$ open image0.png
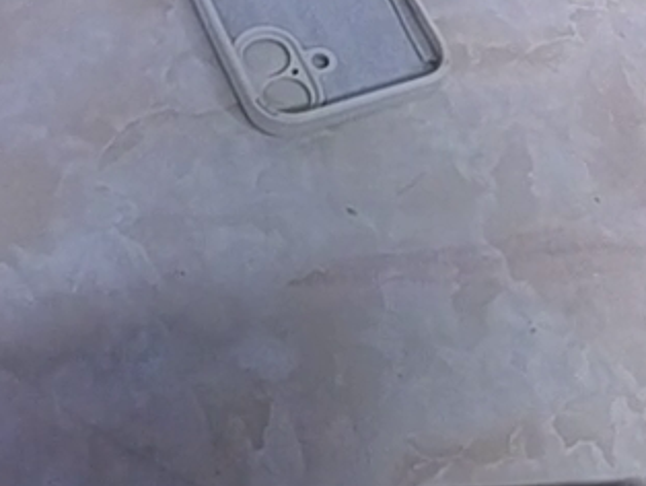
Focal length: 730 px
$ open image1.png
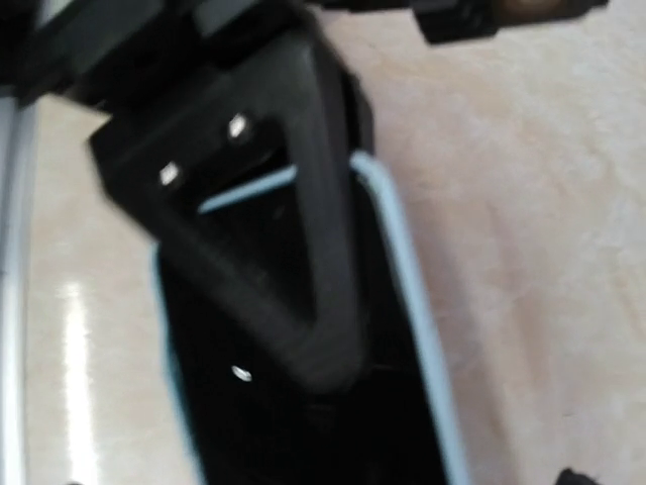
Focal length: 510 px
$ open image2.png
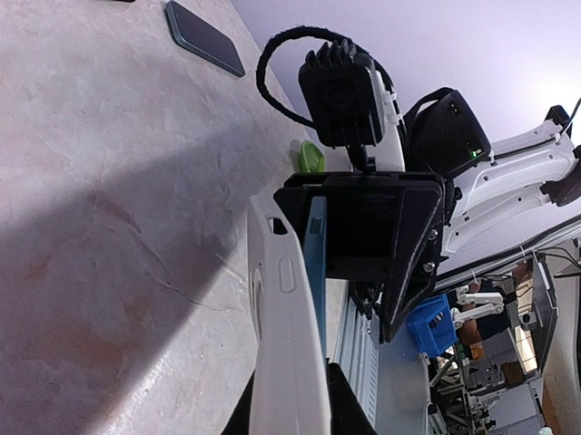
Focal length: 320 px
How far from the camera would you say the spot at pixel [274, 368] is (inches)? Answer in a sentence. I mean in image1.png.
In camera coordinates, the spot at pixel [274, 368] has a depth of 5.7 inches.
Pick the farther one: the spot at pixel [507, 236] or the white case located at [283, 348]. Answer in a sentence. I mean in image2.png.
Of the pair the spot at pixel [507, 236] and the white case located at [283, 348], the one farther out is the spot at pixel [507, 236].
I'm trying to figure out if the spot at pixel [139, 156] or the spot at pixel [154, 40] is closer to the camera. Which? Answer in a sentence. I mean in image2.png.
Comparing the spot at pixel [139, 156] and the spot at pixel [154, 40], the smaller distance from the camera belongs to the spot at pixel [139, 156].
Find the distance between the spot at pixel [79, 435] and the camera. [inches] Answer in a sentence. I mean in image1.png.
The scene depth at the spot at pixel [79, 435] is 9.5 inches.
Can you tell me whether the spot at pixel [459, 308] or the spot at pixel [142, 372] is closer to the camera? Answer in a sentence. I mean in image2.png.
Measured from the camera, the closer of the spot at pixel [459, 308] and the spot at pixel [142, 372] is the spot at pixel [142, 372].
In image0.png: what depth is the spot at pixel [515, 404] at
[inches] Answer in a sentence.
The z-distance from the camera to the spot at pixel [515, 404] is 8.4 inches.
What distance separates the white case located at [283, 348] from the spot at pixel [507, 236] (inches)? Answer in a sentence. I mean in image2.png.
The actual distance between the white case located at [283, 348] and the spot at pixel [507, 236] is close to 32.4 inches.
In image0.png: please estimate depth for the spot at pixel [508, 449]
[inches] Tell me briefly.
The depth of the spot at pixel [508, 449] is 8.2 inches.
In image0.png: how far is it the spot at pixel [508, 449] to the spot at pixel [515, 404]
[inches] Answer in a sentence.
The real-world distance between the spot at pixel [508, 449] and the spot at pixel [515, 404] is approximately 0.6 inches.
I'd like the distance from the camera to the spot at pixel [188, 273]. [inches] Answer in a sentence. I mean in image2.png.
The photo places the spot at pixel [188, 273] at a depth of 7.8 inches.
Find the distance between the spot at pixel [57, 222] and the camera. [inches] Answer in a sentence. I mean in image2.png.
The distance from the camera to the spot at pixel [57, 222] comes out to 5.0 inches.
